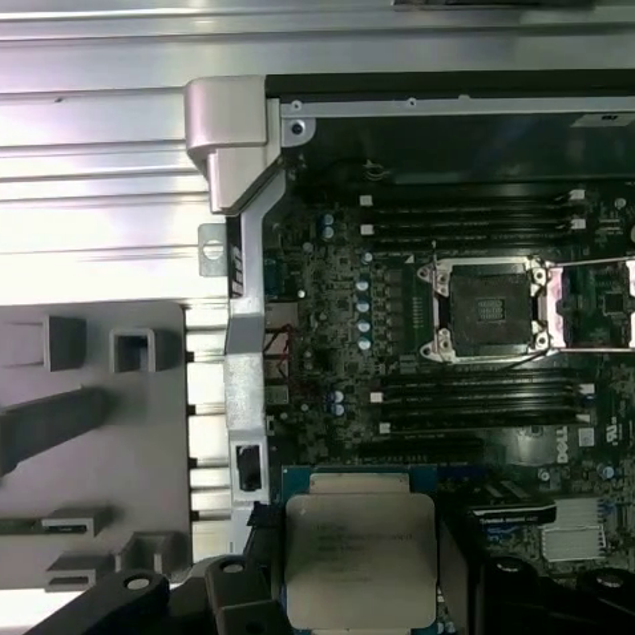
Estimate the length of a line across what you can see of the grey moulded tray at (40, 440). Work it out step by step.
Actual span: about 19.9 cm
Edge pixels: (40, 307), (49, 589)
Span in the image = sqrt((49 - 40)^2 + (589 - 307)^2) = 282 px
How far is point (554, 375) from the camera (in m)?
0.378
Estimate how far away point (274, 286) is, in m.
0.370
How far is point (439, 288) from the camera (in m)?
0.375
